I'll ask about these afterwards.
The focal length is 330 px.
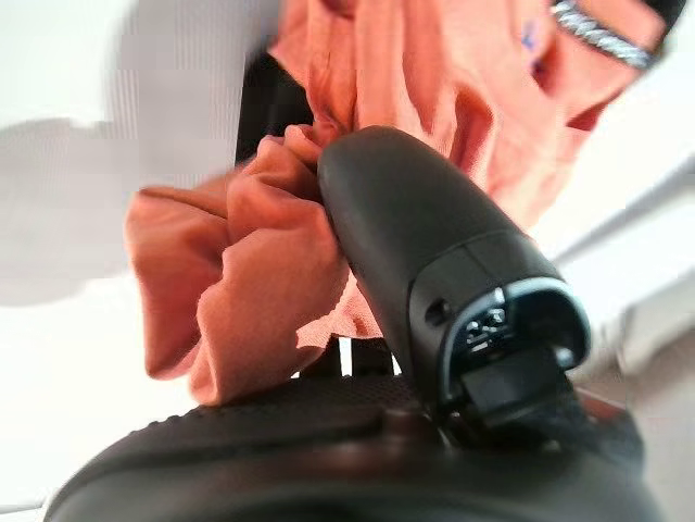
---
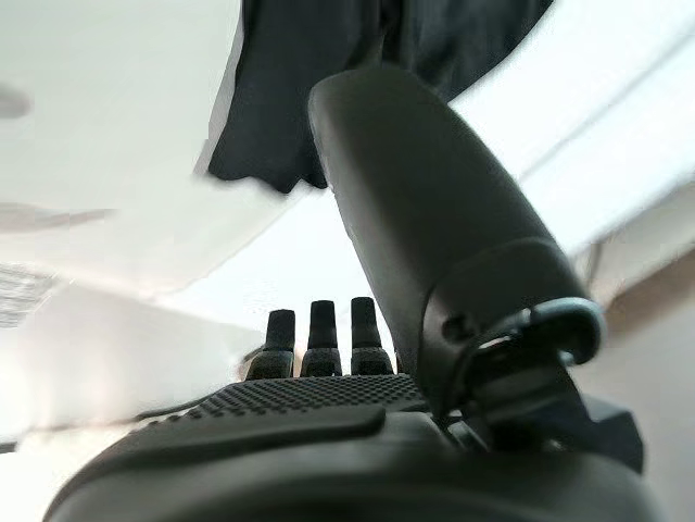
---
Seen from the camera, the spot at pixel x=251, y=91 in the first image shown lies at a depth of 250 millimeters.
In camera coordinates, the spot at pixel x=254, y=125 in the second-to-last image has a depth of 267 millimeters.
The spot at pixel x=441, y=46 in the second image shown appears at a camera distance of 376 millimeters.
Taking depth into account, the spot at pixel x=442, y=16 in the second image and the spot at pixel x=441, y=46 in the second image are 31 millimeters apart.
